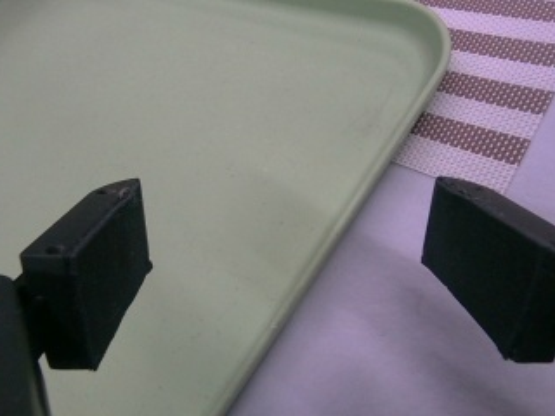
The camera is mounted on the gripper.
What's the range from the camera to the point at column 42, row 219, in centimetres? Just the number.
18.5
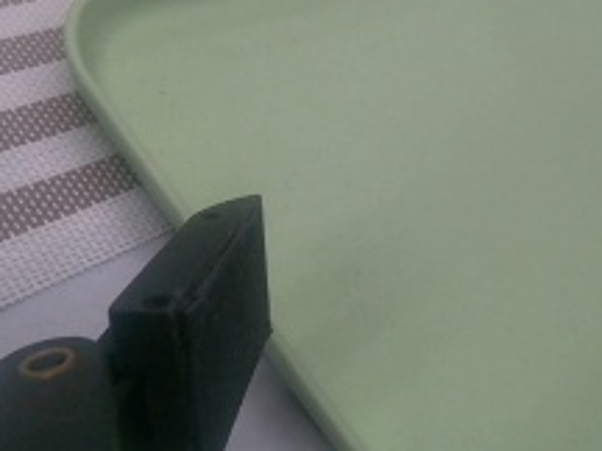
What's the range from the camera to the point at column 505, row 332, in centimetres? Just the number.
16.0
